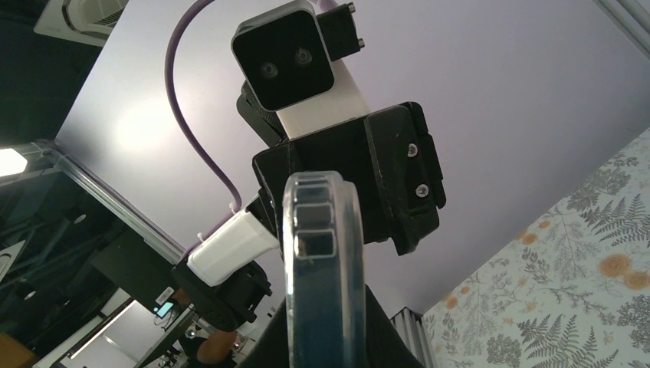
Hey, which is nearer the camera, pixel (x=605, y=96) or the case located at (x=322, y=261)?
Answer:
The case located at (x=322, y=261) is closer.
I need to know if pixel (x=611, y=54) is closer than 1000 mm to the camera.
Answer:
yes
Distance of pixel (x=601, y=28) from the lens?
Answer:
Estimated at 62 cm.
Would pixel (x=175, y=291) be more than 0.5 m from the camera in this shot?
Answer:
yes
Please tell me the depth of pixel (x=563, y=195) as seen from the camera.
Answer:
It's 71 cm away.
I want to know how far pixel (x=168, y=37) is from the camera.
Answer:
70 cm.
